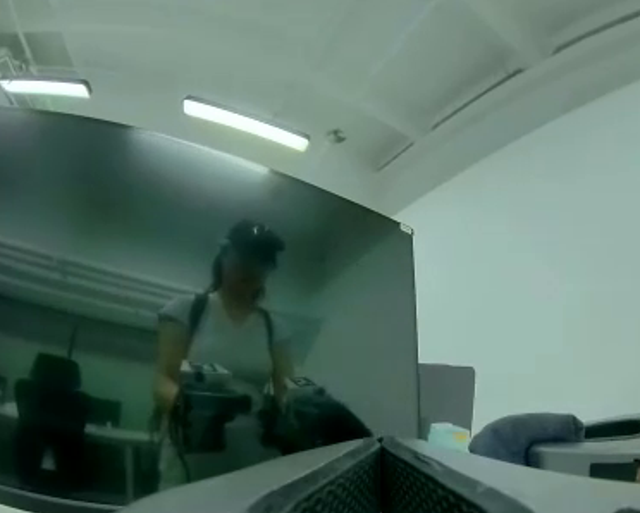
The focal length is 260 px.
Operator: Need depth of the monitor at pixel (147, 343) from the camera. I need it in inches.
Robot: 7.8 in
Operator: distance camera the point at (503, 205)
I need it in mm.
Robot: 1473 mm
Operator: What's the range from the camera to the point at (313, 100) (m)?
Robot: 2.818 m
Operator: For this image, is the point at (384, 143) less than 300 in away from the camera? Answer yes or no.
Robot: Yes
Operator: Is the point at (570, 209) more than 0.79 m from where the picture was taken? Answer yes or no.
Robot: Yes
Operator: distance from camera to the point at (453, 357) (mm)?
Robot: 1497 mm
